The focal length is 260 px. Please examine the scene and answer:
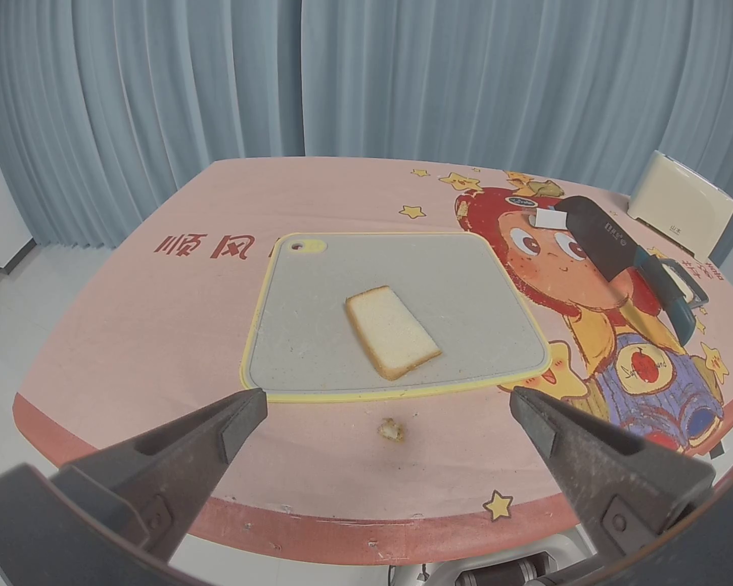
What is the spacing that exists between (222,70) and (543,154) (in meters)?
1.34

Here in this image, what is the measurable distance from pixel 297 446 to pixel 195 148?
1.33 metres

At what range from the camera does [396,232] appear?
1.069ft

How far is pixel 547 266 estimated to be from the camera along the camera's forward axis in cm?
29.1

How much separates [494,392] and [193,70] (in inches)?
52.75

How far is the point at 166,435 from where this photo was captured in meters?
0.06

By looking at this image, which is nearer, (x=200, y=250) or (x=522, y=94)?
(x=200, y=250)

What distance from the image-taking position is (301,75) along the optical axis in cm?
71.9

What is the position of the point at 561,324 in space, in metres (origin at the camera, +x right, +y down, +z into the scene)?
(0.196, 0.036, 0.229)

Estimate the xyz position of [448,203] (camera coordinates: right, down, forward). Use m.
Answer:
(0.130, -0.140, 0.392)

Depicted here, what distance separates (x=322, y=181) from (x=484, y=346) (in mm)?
374

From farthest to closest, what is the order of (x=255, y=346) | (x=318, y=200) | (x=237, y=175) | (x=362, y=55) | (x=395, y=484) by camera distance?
(x=362, y=55), (x=237, y=175), (x=318, y=200), (x=255, y=346), (x=395, y=484)

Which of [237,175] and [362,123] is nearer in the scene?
[237,175]

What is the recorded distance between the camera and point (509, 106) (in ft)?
2.46

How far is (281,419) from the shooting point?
17.3cm

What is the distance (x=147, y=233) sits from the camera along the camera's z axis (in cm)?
32.6

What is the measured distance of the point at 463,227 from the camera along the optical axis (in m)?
0.34

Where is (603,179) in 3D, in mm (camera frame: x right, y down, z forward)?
(1120, -512, 898)

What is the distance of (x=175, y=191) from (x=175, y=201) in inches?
41.06

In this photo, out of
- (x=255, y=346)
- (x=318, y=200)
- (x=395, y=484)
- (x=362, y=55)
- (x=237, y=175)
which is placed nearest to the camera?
(x=395, y=484)

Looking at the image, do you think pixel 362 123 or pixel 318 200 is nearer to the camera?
pixel 318 200

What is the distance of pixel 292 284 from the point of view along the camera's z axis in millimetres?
257

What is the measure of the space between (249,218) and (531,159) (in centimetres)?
111.7
